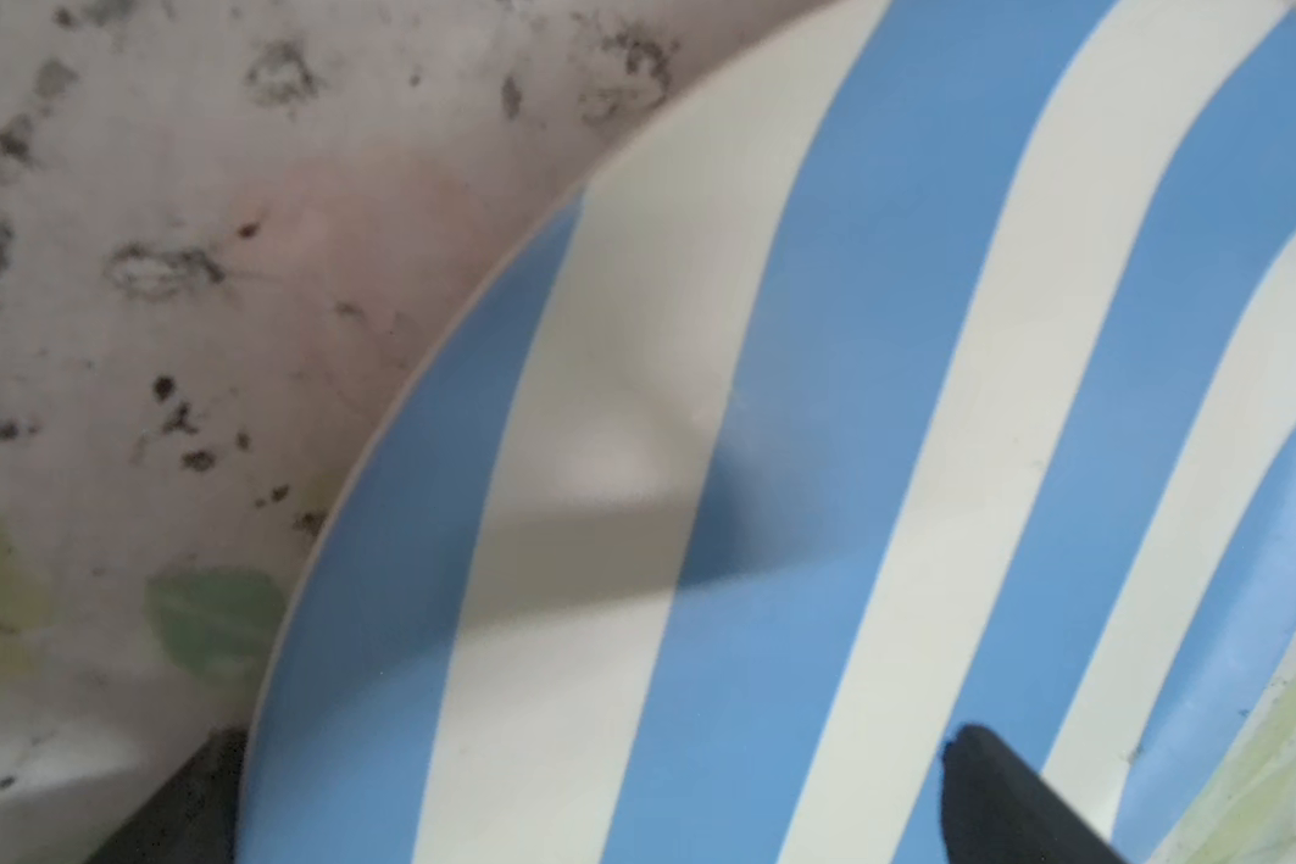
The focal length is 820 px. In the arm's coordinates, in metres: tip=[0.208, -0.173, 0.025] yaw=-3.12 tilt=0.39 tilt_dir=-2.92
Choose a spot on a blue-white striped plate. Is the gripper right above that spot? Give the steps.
Blue-white striped plate: pixel (882, 440)
Going straight down, the gripper lands at: (580, 712)
Error right in the image: about 0.045 m
Error up in the image: about 0.027 m
Image right, in the arm's axes = (cos(yaw), sin(yaw)) = (cos(-3.12), sin(-3.12)) = (-1.000, -0.022)
Image up, in the arm's axes = (-sin(yaw), cos(yaw)) = (0.022, -1.000)
Move = error right * image right + error up * image up = 0.045 * (-1.000, -0.022) + 0.027 * (0.022, -1.000) = (-0.044, -0.028) m
Target = tip + move = (0.208, -0.173) + (-0.044, -0.028) = (0.164, -0.201) m
Length of the move = sqrt((-0.044)^2 + (-0.028)^2) = 0.052 m
Lined up (within 0.02 m)? 0.052 >= 0.02, so no
